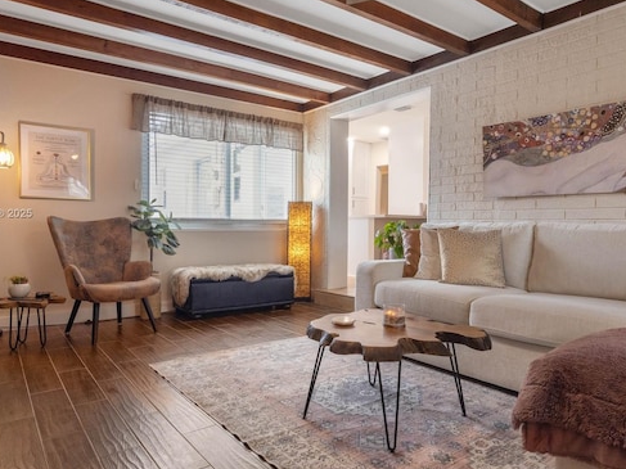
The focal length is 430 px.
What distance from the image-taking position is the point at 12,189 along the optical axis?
367 centimetres

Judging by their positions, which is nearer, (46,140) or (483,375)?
(483,375)

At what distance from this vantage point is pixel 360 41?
12.3 ft

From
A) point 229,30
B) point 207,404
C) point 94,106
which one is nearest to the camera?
point 207,404

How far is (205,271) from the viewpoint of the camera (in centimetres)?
436

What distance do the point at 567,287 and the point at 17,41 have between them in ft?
15.6

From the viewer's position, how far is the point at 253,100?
16.8 ft

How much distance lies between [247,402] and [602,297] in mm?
2219

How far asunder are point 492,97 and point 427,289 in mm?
1797

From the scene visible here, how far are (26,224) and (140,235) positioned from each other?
1.05 m

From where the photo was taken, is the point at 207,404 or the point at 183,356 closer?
the point at 207,404

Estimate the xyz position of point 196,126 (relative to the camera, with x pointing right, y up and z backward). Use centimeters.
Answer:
(-132, 122, -467)

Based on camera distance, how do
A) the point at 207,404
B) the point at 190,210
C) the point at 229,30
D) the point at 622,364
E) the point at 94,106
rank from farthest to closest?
the point at 190,210
the point at 94,106
the point at 229,30
the point at 207,404
the point at 622,364

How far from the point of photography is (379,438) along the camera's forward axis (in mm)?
1979

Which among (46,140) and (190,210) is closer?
(46,140)

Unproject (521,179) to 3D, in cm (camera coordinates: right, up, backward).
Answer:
(160, 44, -345)

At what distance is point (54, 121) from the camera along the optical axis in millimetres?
3838

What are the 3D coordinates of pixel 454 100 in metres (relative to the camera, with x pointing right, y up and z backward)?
(1.27, 1.22, -3.94)

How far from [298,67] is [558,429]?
3633mm

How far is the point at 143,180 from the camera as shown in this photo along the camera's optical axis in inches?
174

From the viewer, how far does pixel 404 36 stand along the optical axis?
369cm

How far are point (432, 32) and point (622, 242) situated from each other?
6.66 ft

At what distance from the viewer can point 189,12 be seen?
312 cm
